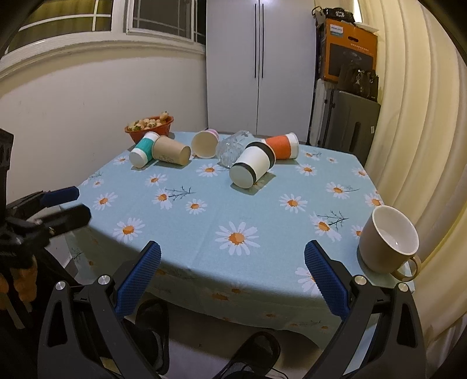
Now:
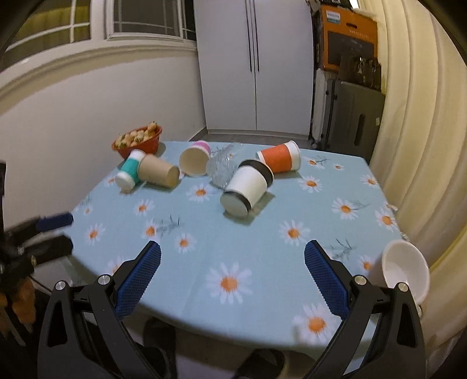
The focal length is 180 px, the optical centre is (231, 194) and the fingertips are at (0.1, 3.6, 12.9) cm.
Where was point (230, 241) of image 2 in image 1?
[237, 206]
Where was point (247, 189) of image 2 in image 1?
[253, 163]
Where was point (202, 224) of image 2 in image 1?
[211, 193]
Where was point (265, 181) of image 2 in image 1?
[269, 160]
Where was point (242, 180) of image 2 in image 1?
[249, 156]
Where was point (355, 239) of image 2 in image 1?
[347, 212]
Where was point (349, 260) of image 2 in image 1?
[342, 227]
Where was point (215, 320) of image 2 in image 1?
[224, 269]
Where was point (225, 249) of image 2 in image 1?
[233, 212]
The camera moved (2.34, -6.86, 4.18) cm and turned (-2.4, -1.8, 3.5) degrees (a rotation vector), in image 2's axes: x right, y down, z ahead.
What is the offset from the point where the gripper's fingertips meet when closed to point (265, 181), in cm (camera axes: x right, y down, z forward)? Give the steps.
Match in image 1: (269, 160)
Lens distortion: small
Corrected for the turn = (269, 160) rotated by (2.4, 1.8, -3.5) degrees = (273, 149)
Shift in y = 149 - 181 = -32 px
Pixels from centre = 149 - 194 = -45 px
Depth = (focal length * move down - pixels from centre * move ahead) / shift = (180 * (-6.86) - (-45) * 4.18) / (-32) = (-1234.8 - (-188.1)) / (-32) = -1046.7 / (-32) = 32.7 cm
Right of the camera: about 6.3 cm
Down from the camera: about -2.3 cm
From the fingertips = (right, down, depth) - fingertips = (6.3, -2.3, 32.7) - (0.1, 3.6, 12.9) = (6.2, -5.9, 19.8) cm
Would closing now pinch that exact spot? no
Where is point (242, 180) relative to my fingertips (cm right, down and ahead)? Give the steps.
Match in image 1: (249, 156)
Lens distortion: small
Corrected for the turn = (249, 156) rotated by (2.4, 1.8, -3.5) degrees = (252, 147)
Shift in y = 147 - 180 = -33 px
Pixels from centre = 147 - 194 = -47 px
Depth = (focal length * move down - pixels from centre * move ahead) / shift = (180 * (-6.86) - (-47) * 4.18) / (-33) = (-1234.8 - (-196.46)) / (-33) = -1038.34 / (-33) = 31.5 cm
Right of the camera = (x - centre x) * depth / focal length = (242 - 231) * 31.5 / 180 = 1.9 cm
Down from the camera = (y - centre y) * depth / focal length = (180 - 194) * 31.5 / 180 = -2.5 cm
From the fingertips = (right, down, depth) - fingertips = (1.9, -2.5, 31.5) - (0.1, 3.6, 12.9) = (1.8, -6.1, 18.6) cm
Would closing now pinch that exact spot? no
